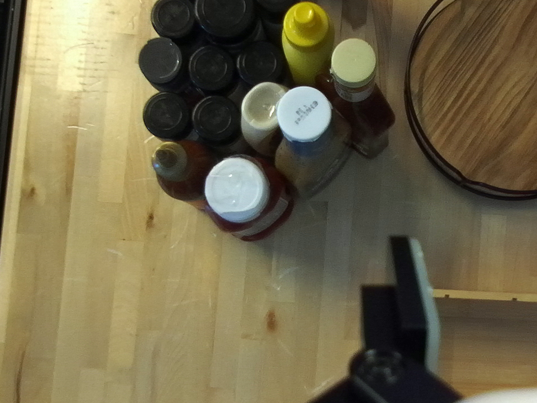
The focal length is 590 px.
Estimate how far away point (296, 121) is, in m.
0.438
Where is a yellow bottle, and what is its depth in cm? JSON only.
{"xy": [306, 23], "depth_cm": 49.8}
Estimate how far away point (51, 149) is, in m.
0.650
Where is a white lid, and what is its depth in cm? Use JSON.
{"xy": [235, 186], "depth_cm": 49.4}
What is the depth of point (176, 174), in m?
0.497
